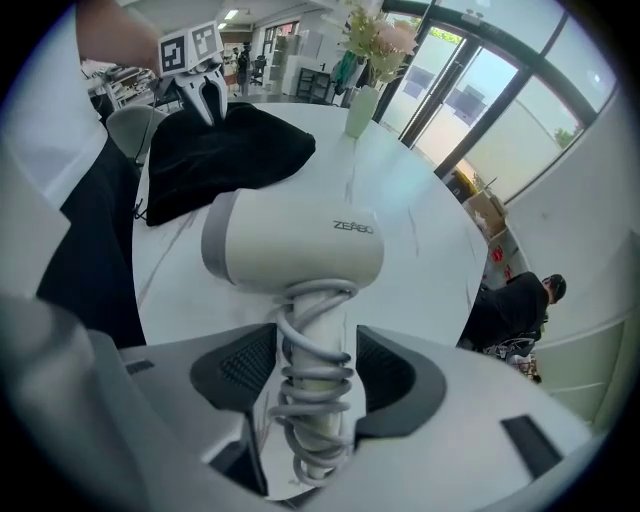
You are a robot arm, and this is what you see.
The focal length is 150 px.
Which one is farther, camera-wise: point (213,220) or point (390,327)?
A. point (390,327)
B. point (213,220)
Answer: A.
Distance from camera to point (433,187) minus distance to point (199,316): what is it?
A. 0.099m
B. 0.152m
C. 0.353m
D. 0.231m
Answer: D.
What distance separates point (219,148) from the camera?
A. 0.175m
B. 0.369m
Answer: A.
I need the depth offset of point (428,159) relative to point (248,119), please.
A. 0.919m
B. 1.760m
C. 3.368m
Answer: B.
